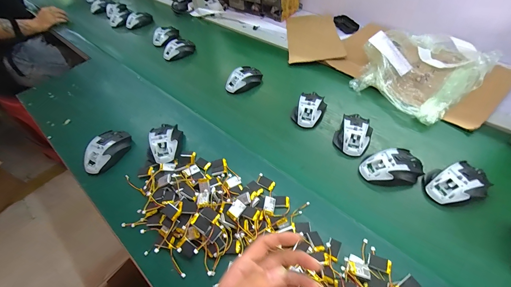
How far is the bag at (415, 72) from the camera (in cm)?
63.3
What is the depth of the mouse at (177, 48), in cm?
82.1
